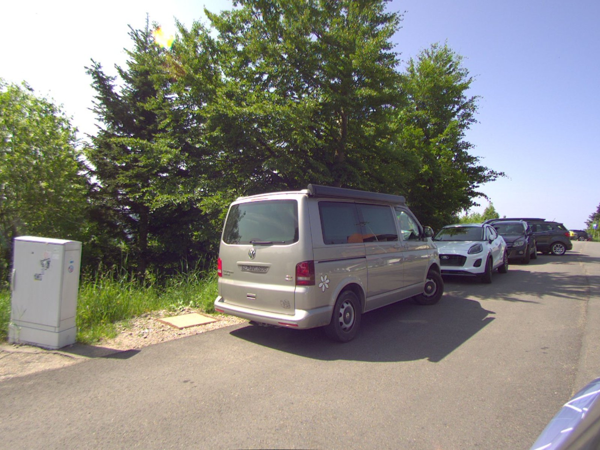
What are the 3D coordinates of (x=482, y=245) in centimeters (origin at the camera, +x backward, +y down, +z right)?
(-974, 51, 459)

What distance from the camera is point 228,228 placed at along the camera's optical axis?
5.28 meters

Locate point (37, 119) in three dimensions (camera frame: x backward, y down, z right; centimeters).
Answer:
(-915, -260, -675)

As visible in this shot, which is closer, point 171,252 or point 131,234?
point 171,252

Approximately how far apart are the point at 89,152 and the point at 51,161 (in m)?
1.24

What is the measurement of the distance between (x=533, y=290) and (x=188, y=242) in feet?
30.2

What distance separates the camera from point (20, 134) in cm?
839

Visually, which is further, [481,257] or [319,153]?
[319,153]

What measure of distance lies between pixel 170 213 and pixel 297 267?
850 centimetres

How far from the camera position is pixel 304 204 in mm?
4586

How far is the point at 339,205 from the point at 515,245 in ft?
39.0

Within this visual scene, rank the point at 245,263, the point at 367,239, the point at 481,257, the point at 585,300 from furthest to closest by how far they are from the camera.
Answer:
the point at 481,257, the point at 585,300, the point at 367,239, the point at 245,263

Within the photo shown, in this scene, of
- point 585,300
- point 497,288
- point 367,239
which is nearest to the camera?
point 367,239

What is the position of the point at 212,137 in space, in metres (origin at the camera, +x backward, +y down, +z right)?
(-10.08, -2.33, -2.41)

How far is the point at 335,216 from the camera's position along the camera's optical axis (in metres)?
4.96

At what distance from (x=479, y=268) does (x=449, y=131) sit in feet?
25.5

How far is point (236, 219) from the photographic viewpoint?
527cm

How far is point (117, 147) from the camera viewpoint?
1109 centimetres

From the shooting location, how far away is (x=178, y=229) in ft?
37.8

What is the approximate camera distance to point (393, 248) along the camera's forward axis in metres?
5.95

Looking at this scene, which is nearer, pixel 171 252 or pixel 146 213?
pixel 171 252

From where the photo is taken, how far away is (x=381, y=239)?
5.73 m

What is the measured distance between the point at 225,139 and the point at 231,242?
507cm
